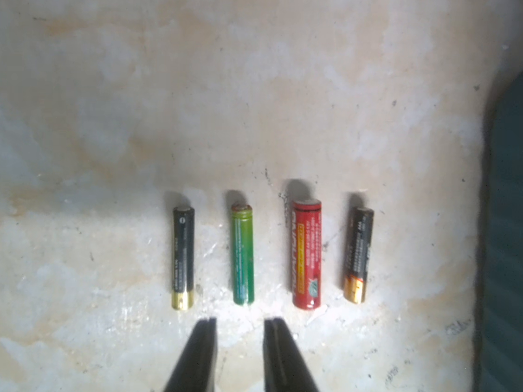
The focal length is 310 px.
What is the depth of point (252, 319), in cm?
15.5
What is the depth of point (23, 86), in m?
0.13
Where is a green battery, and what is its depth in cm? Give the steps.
Location: (242, 213)
Edges: (241, 204), (243, 303)
Size in pixels = sqrt((243 - 241)^2 + (303 - 204)^2) = 99 px
Physical size: about 4.4 cm
Depth = focal length * physical size / size in pixels = 310 * 4.4 / 99 = 13.8 cm
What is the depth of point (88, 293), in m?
0.14
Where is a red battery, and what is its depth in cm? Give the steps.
Location: (307, 209)
Edges: (306, 200), (306, 309)
Size in pixels = 309 - 200 = 109 px
Physical size: about 4.8 cm
Depth = focal length * physical size / size in pixels = 310 * 4.8 / 109 = 13.7 cm
